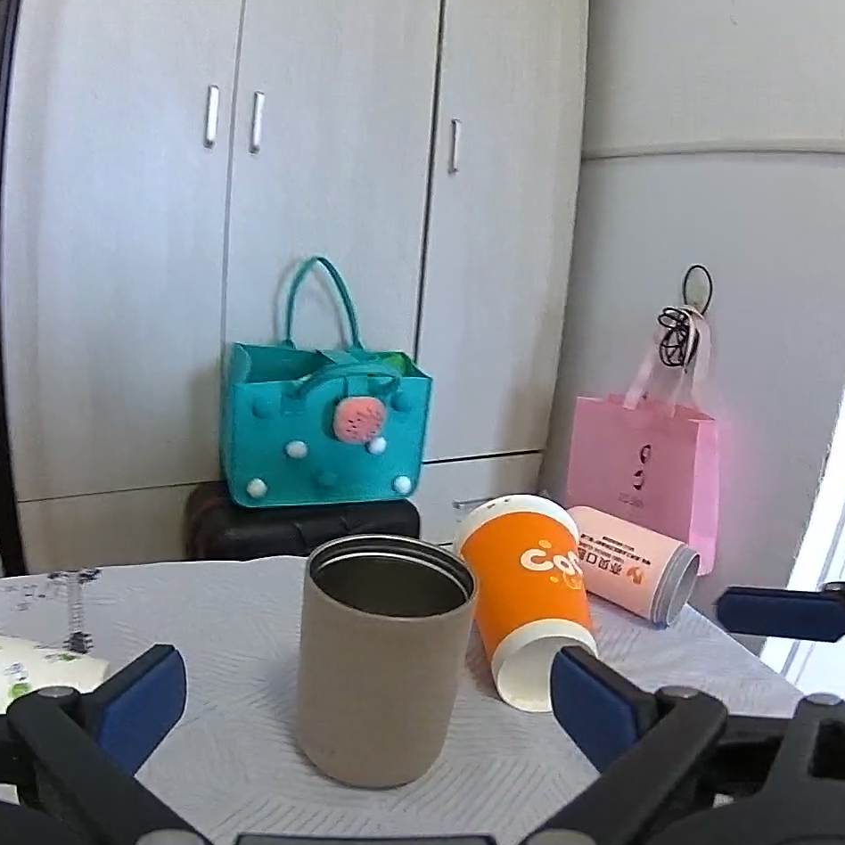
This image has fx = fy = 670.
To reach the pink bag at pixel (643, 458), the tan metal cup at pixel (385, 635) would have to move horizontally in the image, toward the right.
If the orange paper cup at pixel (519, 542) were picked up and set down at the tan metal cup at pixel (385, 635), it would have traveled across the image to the left.
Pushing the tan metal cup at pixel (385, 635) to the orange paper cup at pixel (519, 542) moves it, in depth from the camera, farther
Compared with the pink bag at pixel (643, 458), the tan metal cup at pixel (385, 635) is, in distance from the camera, closer.
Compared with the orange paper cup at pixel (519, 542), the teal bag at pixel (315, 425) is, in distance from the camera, farther.
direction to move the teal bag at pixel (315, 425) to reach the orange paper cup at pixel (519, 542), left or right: right
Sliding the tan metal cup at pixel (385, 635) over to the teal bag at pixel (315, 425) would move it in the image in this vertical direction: up.
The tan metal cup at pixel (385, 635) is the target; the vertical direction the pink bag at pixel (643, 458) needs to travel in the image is down.
